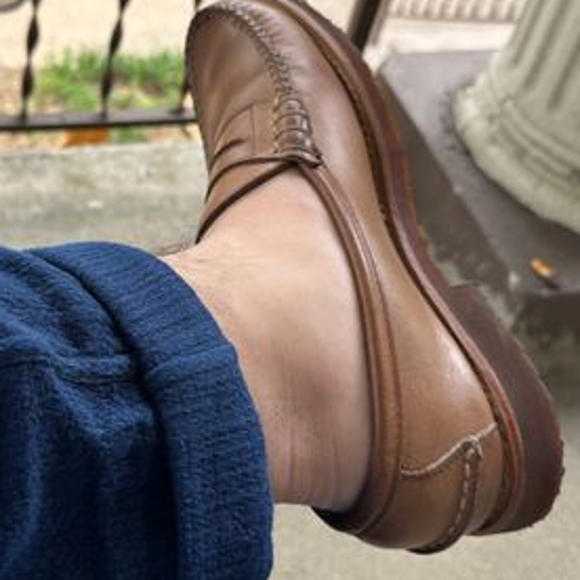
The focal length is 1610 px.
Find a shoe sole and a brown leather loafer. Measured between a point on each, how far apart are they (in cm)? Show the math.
Shoe sole: at (450, 299), depth ≈ 77.6 cm
Brown leather loafer: at (410, 309), depth ≈ 74.3 cm
Difference across the image ≈ 2.4 cm
Depth difference = 77.6 - 74.3 = 3.3 cm
Straight-line distance = sqrt(difference across the image^2 + depth difference^2) = sqrt(2.4^2 + 3.3^2) = 4.1 cm
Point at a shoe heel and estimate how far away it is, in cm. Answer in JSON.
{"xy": [524, 412], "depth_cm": 73.8}
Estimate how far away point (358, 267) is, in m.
0.745
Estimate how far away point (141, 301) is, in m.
0.642
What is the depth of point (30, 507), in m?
0.584
